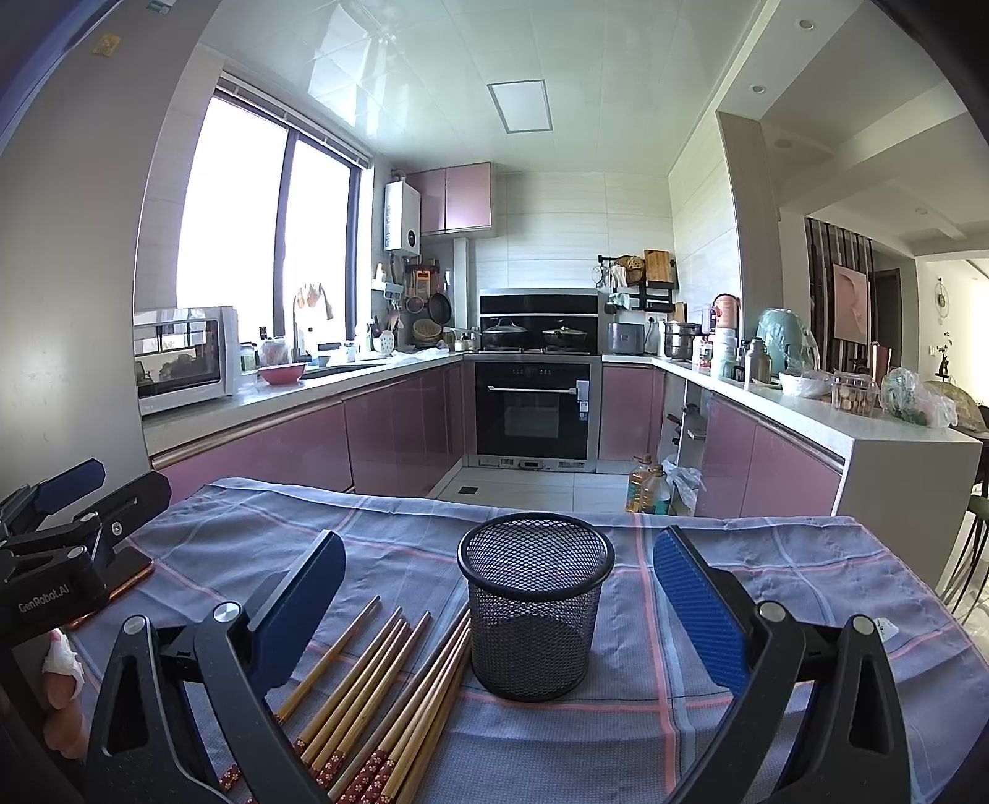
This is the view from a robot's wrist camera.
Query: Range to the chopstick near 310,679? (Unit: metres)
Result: approx. 0.194 m
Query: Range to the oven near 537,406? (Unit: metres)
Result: approx. 2.477 m
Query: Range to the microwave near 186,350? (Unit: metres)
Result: approx. 0.700 m
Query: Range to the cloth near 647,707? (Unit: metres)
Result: approx. 0.173 m
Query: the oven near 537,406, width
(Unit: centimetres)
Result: approx. 87.0 cm
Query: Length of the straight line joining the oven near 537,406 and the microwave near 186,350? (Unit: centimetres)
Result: approx. 206.1 cm
